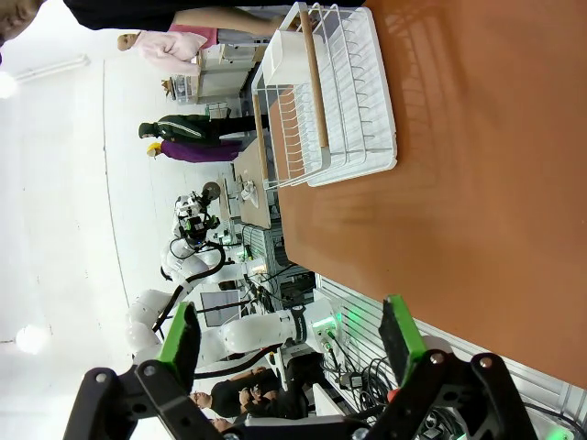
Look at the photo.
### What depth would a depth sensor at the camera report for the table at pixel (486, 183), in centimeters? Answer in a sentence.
As far as I can tell, the table at pixel (486, 183) is 36.3cm from the camera.

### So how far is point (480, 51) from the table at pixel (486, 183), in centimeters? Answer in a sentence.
The straight-line distance between point (480, 51) and the table at pixel (486, 183) is 16.7cm.

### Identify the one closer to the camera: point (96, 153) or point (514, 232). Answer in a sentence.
The nearer to the camera, of point (96, 153) and point (514, 232), is point (514, 232).

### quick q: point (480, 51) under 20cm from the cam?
no

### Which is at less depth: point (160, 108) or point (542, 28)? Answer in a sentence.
Looking at point (160, 108) and point (542, 28), what sits nearer the lens is point (542, 28).

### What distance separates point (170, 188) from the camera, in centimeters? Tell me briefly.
The z-distance from the camera to point (170, 188) is 465.8cm.

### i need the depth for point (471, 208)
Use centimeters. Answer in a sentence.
Relative to the camera, point (471, 208) sits at a depth of 39.2cm.

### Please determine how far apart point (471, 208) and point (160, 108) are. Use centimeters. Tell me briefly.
The straight-line distance between point (471, 208) and point (160, 108) is 510.3cm.

